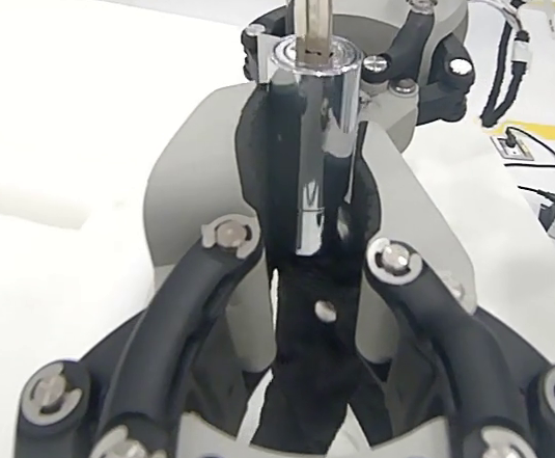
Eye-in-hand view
more distant: point <204, 284> or point <182, 10>:
point <182, 10>
point <101, 401> depth from viewpoint (cm):
7.9
point <93, 166> depth beyond point <306, 323> (cm):
18.8
depth of point <213, 52> (cm):
51.3
